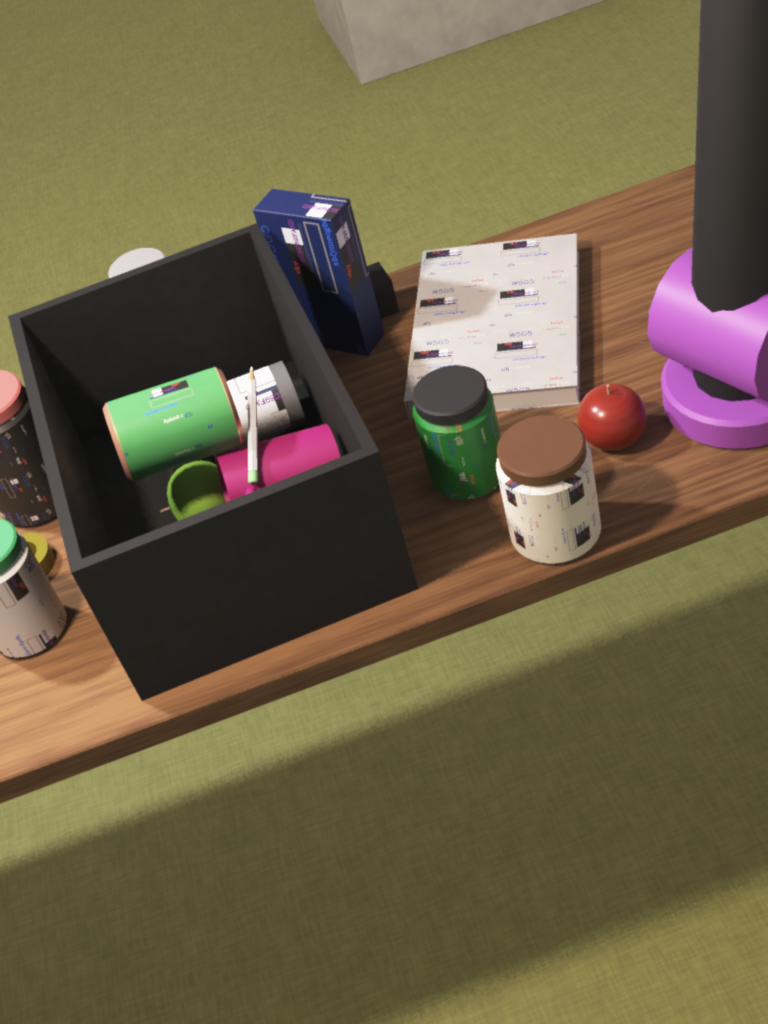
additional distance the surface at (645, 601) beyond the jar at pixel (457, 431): 0.86 m
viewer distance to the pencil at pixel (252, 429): 1.23 m
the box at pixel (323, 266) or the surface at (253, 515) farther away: The box at pixel (323, 266)
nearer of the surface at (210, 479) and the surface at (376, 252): The surface at (210, 479)
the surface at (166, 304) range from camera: 1.39 m
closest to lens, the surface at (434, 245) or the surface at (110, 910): The surface at (110, 910)
